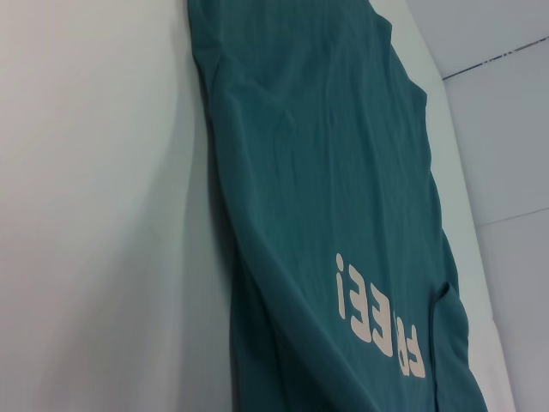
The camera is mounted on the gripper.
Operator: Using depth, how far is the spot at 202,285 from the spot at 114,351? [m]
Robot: about 0.060 m
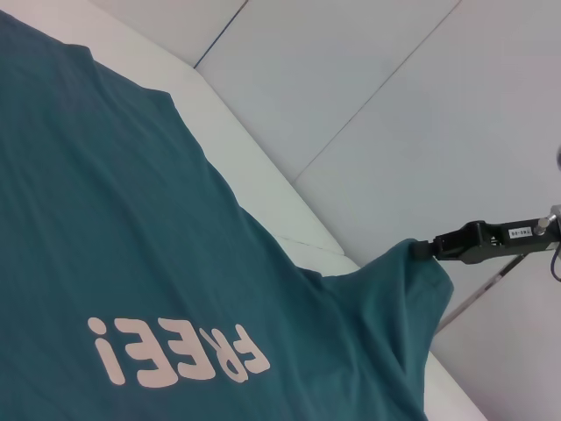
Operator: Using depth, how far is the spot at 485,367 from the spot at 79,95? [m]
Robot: about 0.689 m
